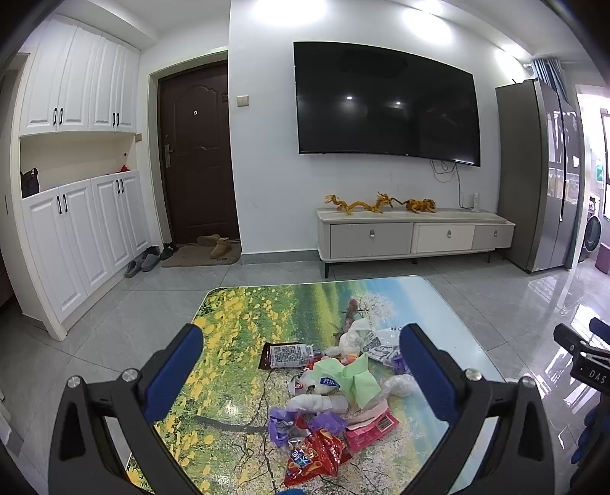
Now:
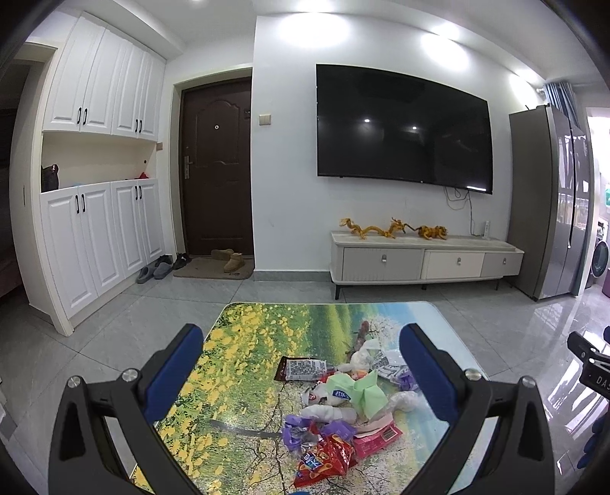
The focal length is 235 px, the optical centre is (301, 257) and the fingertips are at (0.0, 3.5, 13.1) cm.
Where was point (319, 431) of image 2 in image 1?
[307, 425]
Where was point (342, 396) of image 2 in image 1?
[330, 383]
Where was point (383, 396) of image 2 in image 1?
[375, 383]
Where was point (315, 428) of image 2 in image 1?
[302, 422]
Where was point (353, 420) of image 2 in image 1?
[345, 409]
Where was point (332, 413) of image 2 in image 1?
[321, 403]
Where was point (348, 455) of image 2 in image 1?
[338, 452]
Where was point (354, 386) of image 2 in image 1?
[343, 372]
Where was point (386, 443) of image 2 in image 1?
[382, 434]
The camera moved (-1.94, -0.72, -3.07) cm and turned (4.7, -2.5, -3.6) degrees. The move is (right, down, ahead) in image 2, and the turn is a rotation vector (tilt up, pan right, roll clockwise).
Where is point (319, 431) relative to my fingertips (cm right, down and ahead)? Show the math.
Match in image 1: (307, 425)
Lens distortion: too large to triangulate
Depth by eye ~ 23.2 cm
Right of the camera ~ 2.2 cm
Down from the camera ~ 21.8 cm
From the fingertips = (right, down, depth) - fingertips = (2.2, 21.8, 23.2) - (0.0, 3.5, 13.1) = (2.2, 18.3, 10.1) cm
Is that point where the fingertips would close? no
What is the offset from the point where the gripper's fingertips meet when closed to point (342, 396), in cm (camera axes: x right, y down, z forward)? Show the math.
Match in image 1: (330, 383)
Lens distortion: too large to triangulate
Depth by eye ~ 28.9 cm
Right of the camera ~ 5.8 cm
Down from the camera ~ 19.9 cm
From the fingertips = (right, down, depth) - fingertips = (5.8, 19.9, 28.9) - (0.0, 3.5, 13.1) = (5.8, 16.4, 15.8) cm
Is that point where the fingertips would close? no
